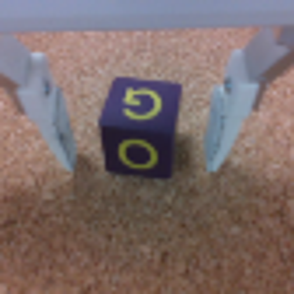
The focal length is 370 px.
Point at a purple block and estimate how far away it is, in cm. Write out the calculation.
Position in the image: (141, 127)
Endpoints: (132, 171), (144, 81)
Size in the image = √((144 − 132)² + (171 − 81)²) = 91 px
True size ≈ 4.4 cm
Depth = focal length × true size / size in the image = 370 × 4.4 / 91 = 17.9 cm
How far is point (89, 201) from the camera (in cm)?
17.9
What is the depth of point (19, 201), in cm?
17.9
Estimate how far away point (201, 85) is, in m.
0.233
